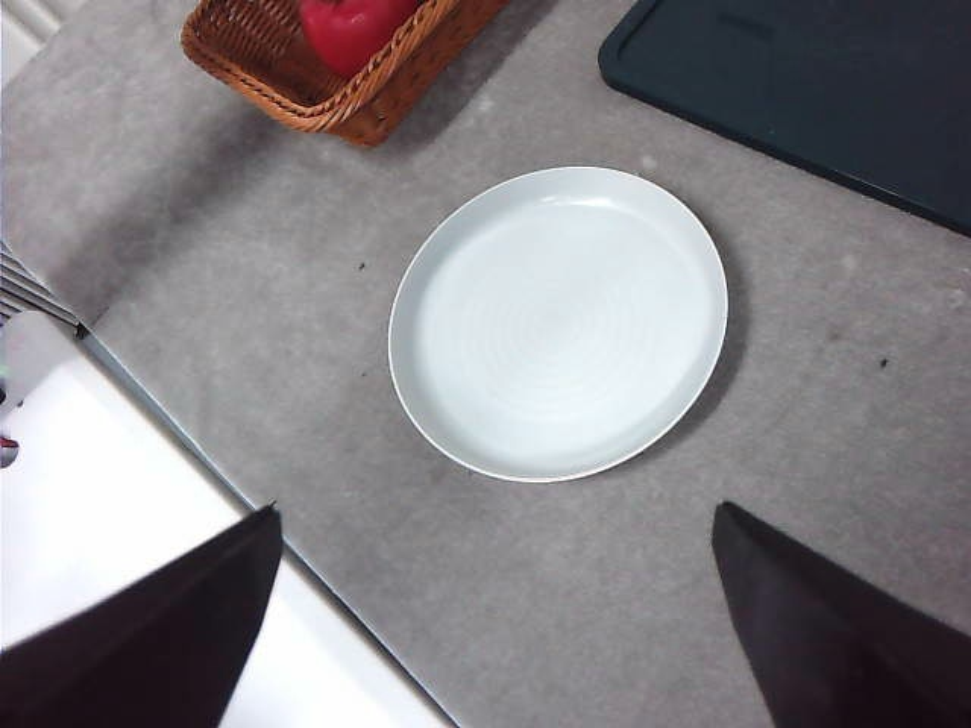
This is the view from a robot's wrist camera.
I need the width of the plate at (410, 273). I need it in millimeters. 185 millimeters
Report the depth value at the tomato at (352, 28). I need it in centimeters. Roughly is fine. 44 centimeters
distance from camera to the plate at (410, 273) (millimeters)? 405 millimeters
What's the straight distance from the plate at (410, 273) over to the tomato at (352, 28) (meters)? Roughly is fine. 0.17 meters
